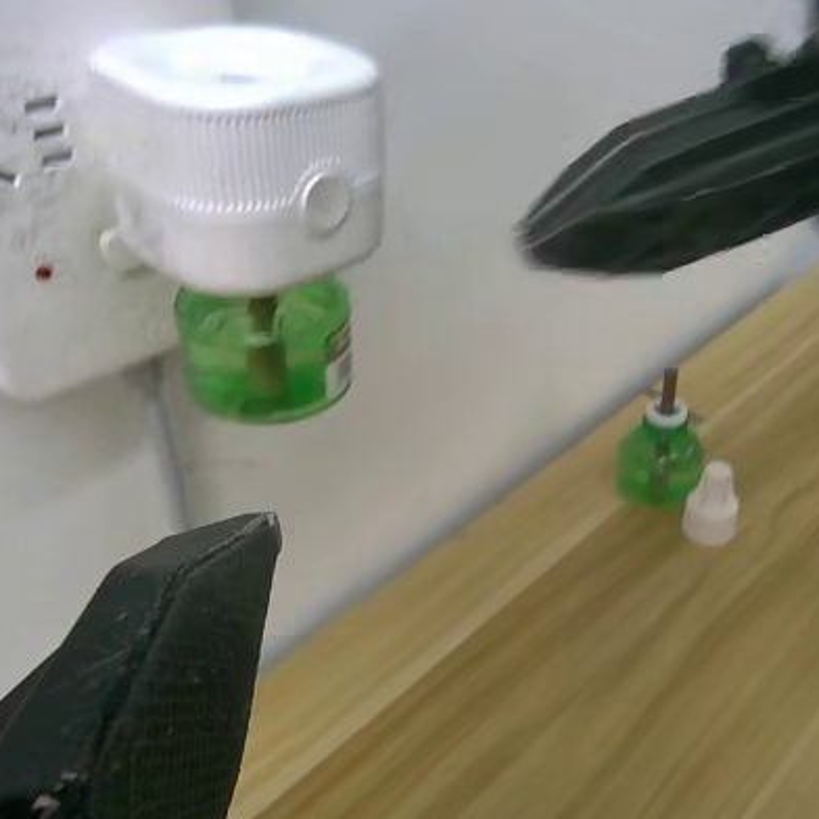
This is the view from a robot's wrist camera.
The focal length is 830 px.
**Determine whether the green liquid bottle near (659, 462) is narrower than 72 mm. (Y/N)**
Y.

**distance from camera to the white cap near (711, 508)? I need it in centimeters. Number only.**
43

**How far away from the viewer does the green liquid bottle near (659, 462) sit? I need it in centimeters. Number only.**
44

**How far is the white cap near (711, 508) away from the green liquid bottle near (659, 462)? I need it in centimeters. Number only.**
4

